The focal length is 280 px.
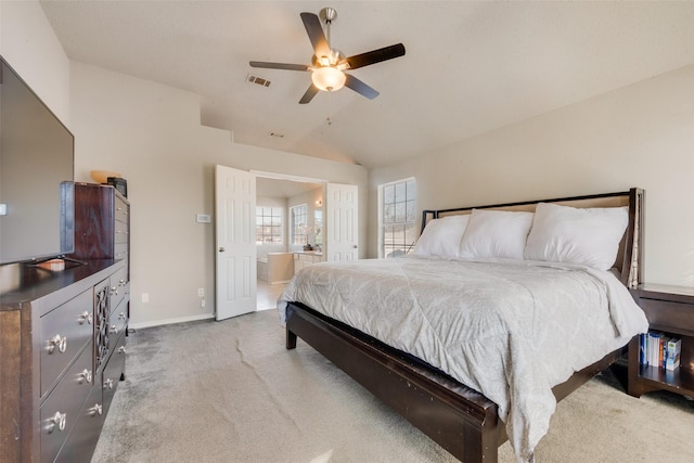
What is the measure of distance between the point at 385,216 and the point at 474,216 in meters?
2.24

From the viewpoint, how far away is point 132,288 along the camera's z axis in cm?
335

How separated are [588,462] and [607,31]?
295 centimetres

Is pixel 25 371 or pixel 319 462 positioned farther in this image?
pixel 319 462

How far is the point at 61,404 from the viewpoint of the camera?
0.89 m

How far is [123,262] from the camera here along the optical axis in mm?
2113

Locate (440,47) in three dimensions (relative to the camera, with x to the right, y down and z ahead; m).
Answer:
(0.94, -1.84, 2.80)

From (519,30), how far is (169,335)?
14.9ft

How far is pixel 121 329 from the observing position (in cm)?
198

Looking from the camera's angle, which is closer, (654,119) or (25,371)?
(25,371)

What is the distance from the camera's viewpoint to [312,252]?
21.3ft

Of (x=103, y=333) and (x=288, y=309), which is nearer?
(x=103, y=333)

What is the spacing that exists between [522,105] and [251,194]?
358cm

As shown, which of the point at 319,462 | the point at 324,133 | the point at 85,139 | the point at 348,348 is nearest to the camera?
the point at 319,462

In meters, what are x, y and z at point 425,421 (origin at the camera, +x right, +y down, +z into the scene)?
(0.36, 0.87, 1.29)

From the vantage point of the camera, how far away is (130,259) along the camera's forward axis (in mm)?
3326

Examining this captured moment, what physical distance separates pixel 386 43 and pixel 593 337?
9.62 ft

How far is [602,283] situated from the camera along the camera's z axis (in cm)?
175

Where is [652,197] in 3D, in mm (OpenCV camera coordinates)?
(2560, -282, 2352)

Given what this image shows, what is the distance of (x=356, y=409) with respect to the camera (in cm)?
177

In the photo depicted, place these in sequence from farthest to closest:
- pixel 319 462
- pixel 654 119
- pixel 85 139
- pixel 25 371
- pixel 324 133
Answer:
1. pixel 324 133
2. pixel 85 139
3. pixel 654 119
4. pixel 319 462
5. pixel 25 371

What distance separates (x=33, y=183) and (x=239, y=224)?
2.74 meters

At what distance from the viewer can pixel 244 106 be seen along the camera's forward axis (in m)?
3.96
